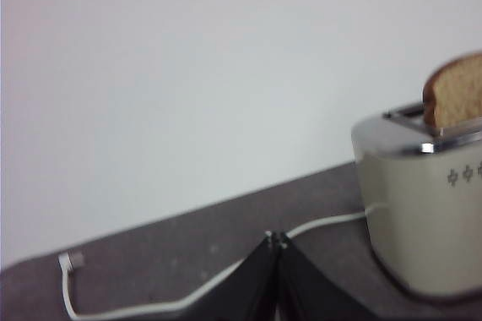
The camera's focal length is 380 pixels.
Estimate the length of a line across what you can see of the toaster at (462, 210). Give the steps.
Physical size ≈ 16.4 cm
Edges: (448, 128), (477, 292)
Apparent size = √((477 - 448)² + (292 - 128)²) = 167 px
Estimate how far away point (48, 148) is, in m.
0.702
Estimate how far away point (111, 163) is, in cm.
73.3
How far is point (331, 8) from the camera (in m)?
0.746
